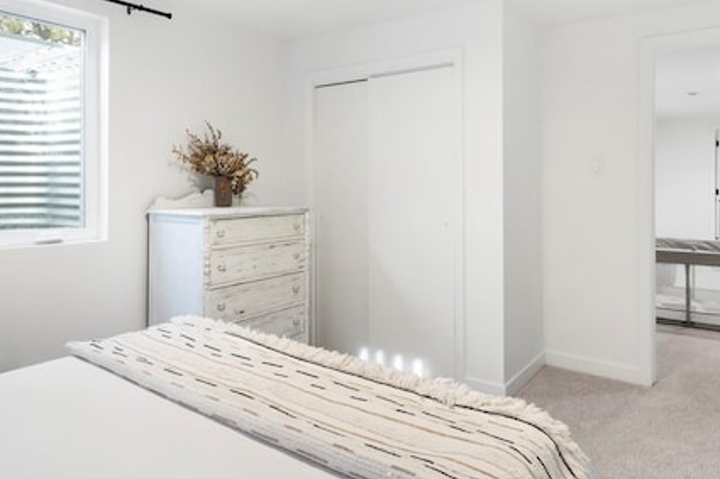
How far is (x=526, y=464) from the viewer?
1.16 metres

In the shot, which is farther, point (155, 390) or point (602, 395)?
point (602, 395)

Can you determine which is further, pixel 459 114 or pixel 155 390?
pixel 459 114

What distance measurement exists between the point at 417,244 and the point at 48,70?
2.37m

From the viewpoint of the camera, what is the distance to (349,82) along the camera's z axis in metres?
3.85

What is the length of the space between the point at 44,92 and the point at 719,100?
25.1ft

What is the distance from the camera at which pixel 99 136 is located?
2.98 meters

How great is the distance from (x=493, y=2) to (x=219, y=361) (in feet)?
8.55

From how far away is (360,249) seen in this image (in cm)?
391

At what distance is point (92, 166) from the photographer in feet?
9.77

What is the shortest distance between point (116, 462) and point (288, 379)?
0.51 m

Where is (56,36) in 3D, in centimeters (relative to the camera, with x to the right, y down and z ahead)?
(-163, -109, 284)

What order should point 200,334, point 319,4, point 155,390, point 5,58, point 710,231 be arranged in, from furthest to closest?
point 710,231 → point 319,4 → point 5,58 → point 200,334 → point 155,390

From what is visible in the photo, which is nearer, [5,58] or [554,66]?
[5,58]

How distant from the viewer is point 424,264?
3.56 m

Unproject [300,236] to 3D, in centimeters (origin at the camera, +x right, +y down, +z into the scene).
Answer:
(-38, -2, 341)

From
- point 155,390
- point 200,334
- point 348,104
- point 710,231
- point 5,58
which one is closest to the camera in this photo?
point 155,390

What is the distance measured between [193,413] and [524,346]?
2.61 metres

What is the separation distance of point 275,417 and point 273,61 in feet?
10.7

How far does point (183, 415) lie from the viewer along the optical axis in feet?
4.71

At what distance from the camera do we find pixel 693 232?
857 centimetres

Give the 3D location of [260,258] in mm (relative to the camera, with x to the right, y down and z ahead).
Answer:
(-583, 107, 3120)

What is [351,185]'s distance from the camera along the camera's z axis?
12.8 ft
